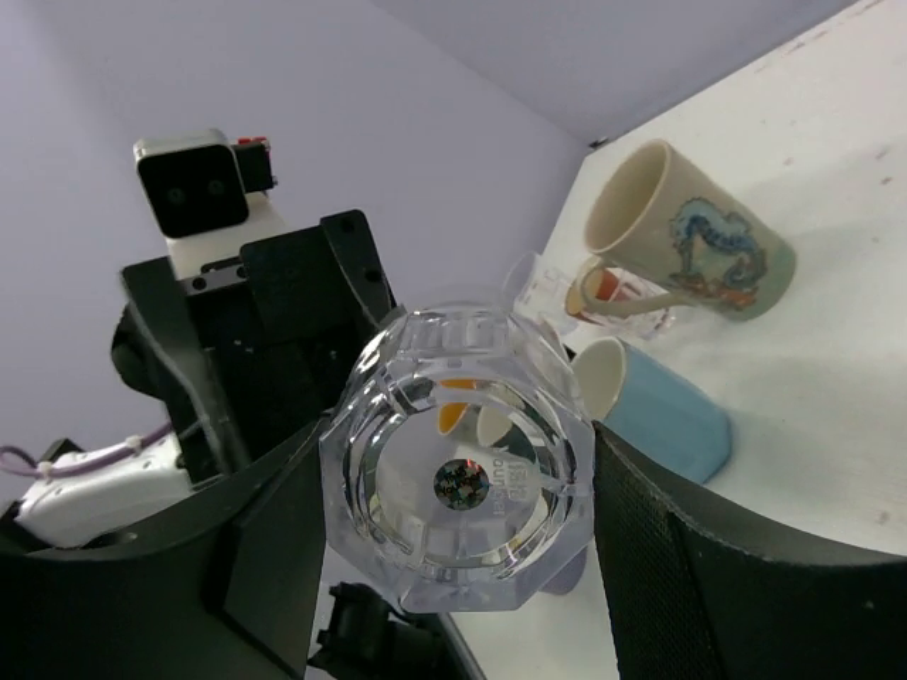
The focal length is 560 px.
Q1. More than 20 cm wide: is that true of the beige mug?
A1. nope

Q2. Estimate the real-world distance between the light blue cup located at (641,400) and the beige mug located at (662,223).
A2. approximately 12 cm

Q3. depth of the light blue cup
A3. approximately 36 cm

